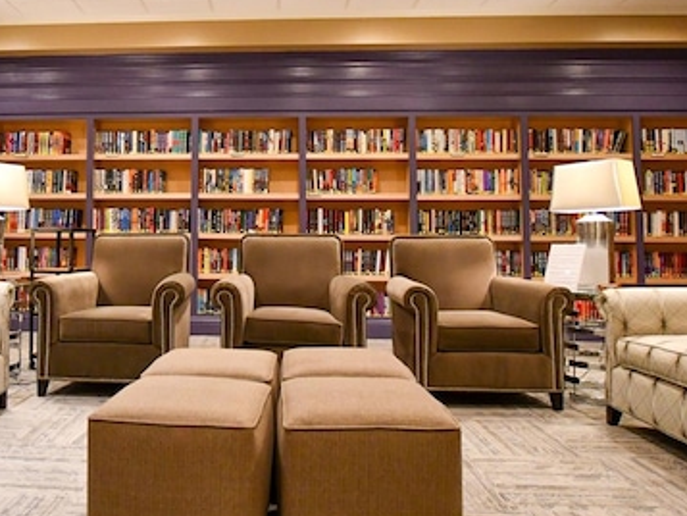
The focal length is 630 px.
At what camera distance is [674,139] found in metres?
6.25

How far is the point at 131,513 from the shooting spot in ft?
5.14

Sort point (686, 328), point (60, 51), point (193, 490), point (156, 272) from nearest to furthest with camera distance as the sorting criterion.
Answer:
point (193, 490)
point (686, 328)
point (156, 272)
point (60, 51)

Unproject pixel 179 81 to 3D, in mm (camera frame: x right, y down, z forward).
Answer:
(-1514, -1637, 5553)

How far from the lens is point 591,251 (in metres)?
4.20

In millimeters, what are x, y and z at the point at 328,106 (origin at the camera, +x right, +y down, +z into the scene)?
(-153, -1390, 5714)

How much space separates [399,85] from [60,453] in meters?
4.38

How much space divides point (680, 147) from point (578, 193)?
2.77 meters

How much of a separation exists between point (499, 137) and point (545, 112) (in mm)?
435

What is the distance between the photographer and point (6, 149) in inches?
219

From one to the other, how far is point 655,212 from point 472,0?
8.53ft

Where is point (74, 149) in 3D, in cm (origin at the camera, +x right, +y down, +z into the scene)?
(-267, -108, 582)

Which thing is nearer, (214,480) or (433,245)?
(214,480)

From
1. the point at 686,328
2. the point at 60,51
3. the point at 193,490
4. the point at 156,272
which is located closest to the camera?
the point at 193,490

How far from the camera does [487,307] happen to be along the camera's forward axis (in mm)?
4123

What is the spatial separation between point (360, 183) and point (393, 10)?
1.56m

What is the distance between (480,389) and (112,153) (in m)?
3.94

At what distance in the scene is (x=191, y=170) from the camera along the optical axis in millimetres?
5727

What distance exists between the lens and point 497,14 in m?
5.66

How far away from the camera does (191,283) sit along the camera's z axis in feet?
11.6

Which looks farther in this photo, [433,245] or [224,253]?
[224,253]

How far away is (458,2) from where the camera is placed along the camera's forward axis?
5347 mm

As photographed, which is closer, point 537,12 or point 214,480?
point 214,480
